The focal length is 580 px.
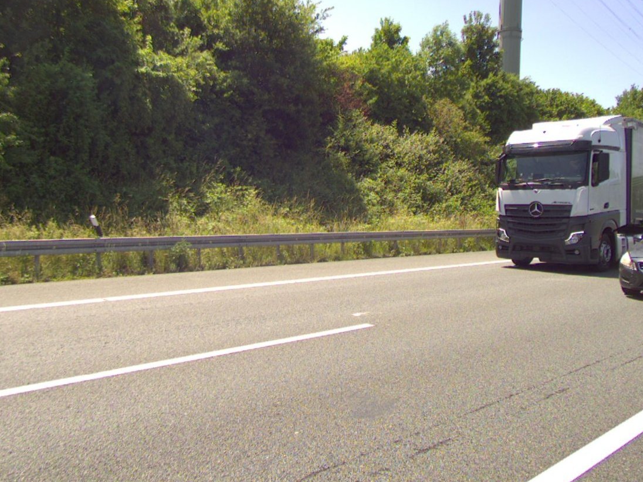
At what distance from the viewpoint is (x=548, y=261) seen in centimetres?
1742

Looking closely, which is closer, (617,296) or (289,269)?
(617,296)

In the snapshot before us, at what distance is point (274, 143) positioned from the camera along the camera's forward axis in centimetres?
2710

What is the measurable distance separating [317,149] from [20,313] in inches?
822

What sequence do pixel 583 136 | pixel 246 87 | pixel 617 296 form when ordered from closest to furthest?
pixel 617 296, pixel 583 136, pixel 246 87

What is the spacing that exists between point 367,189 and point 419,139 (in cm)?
754

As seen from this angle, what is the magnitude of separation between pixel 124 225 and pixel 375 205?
36.0 feet

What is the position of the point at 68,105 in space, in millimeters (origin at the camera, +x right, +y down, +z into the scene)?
(-7340, -3766, 16173)

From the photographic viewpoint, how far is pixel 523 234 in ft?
51.6

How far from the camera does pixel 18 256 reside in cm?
1150

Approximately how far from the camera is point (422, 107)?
114ft

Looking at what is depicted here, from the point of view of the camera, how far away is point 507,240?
16099 millimetres

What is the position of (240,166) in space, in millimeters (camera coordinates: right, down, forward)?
(-2994, -2632, 21166)

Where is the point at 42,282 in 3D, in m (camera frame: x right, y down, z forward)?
(-5.40, 0.78, 10.93)

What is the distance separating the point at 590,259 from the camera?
14.9 m

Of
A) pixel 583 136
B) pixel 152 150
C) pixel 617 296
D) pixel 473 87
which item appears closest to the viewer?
pixel 617 296

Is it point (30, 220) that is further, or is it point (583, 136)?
point (583, 136)

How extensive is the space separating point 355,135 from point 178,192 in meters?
11.3

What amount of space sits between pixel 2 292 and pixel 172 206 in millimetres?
8784

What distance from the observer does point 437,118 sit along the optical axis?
33843 mm

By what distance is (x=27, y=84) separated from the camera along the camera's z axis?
15768 millimetres

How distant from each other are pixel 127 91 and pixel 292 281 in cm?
1083

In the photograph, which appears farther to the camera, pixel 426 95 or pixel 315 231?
pixel 426 95
